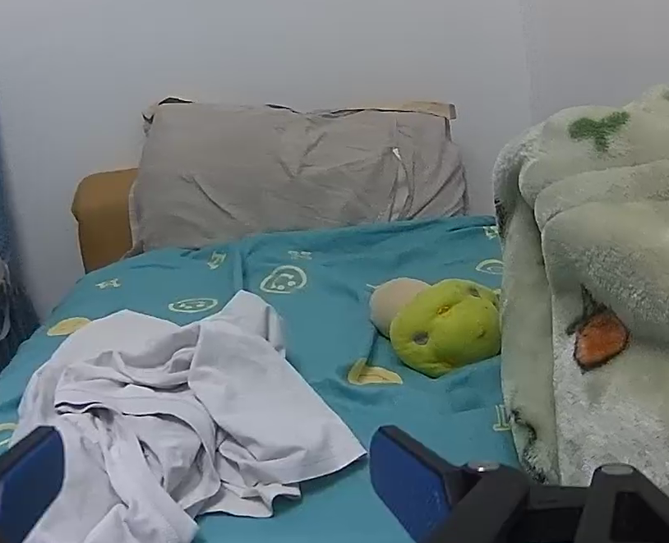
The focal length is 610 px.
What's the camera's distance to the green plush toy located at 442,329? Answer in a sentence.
Seen from the camera, the green plush toy located at 442,329 lies at a depth of 0.65 m.
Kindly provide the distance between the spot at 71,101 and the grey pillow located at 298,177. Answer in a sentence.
The real-world distance between the spot at 71,101 and the grey pillow located at 298,177 is approximately 0.60 m.
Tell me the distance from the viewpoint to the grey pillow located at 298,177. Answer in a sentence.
From the lens, the grey pillow located at 298,177 is about 1.20 m away.
